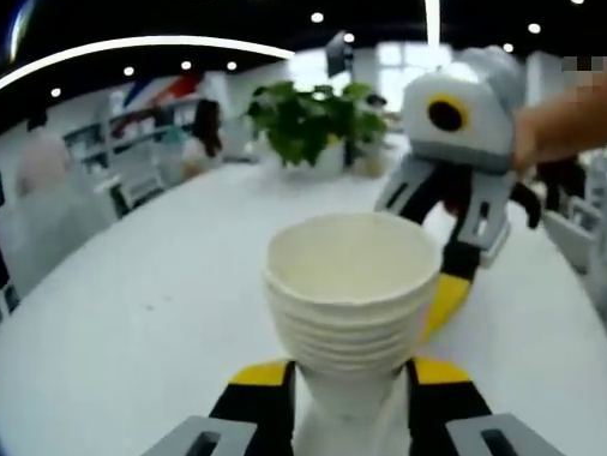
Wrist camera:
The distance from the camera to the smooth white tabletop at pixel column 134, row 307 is 314mm.
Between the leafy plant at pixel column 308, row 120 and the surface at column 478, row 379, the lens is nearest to the surface at column 478, row 379.
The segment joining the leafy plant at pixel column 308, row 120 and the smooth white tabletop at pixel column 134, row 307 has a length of 547mm.
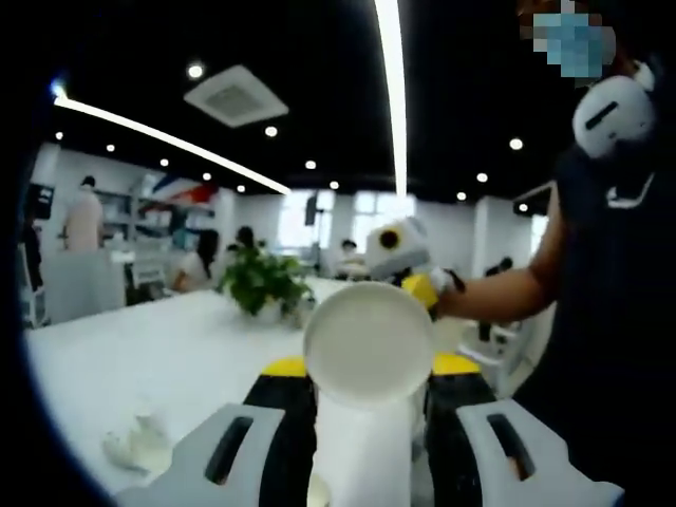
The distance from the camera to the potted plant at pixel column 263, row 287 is 761mm.
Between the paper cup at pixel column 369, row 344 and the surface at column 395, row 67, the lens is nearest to the paper cup at pixel column 369, row 344.
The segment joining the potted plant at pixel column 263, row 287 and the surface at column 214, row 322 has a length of 286mm.
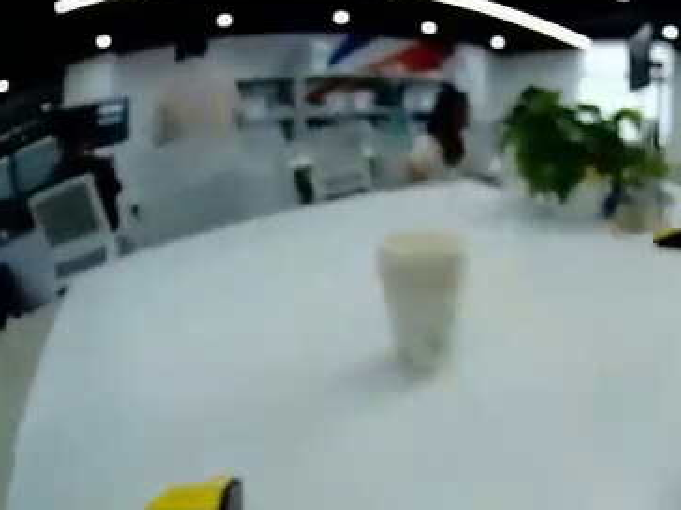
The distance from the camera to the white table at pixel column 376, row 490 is 224mm.
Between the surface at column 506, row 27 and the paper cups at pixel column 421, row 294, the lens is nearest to the paper cups at pixel column 421, row 294.
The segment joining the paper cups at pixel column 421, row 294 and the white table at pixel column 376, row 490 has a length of 149mm.
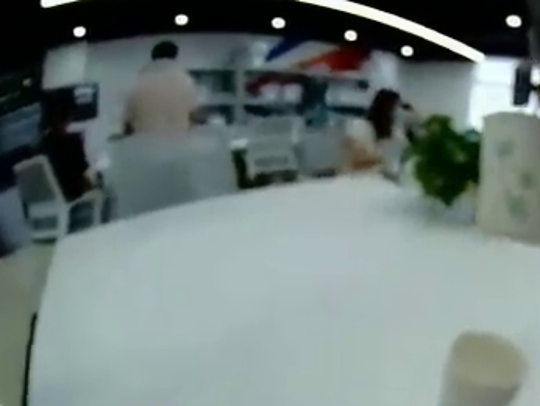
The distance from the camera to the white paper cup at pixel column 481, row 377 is 188mm.
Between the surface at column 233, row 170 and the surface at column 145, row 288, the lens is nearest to the surface at column 145, row 288.
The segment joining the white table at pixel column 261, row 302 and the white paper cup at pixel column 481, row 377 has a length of 371mm.
